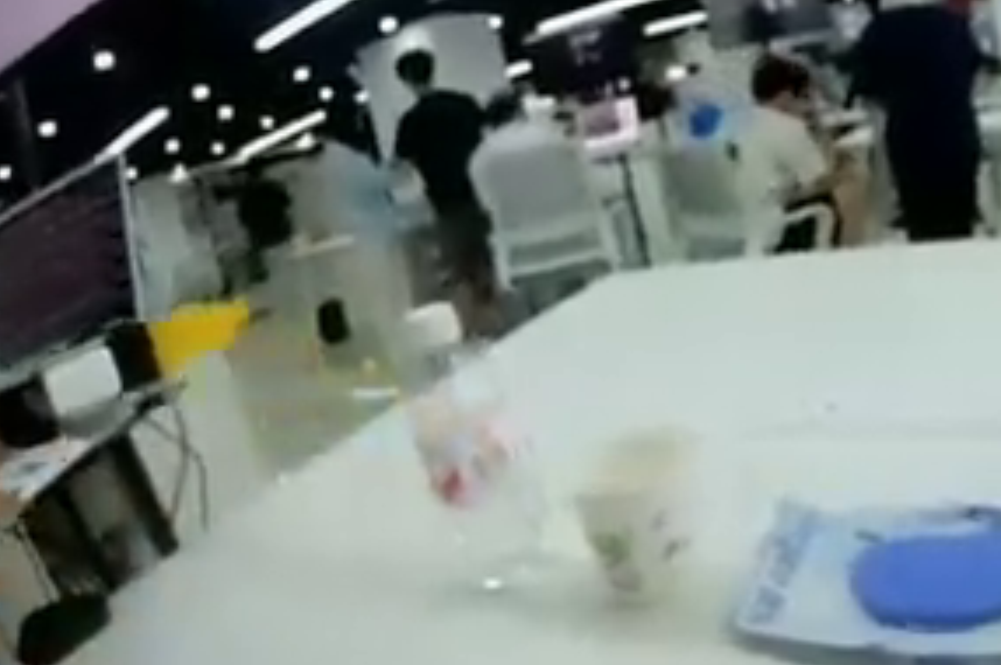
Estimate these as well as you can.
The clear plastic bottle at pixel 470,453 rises 6.3 inches from the tabletop.
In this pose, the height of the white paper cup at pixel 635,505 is 3.1 inches.
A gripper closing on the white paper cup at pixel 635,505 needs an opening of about 2.4 inches.
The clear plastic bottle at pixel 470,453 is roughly 2.2 inches across.
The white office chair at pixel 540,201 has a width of 17.6 inches.
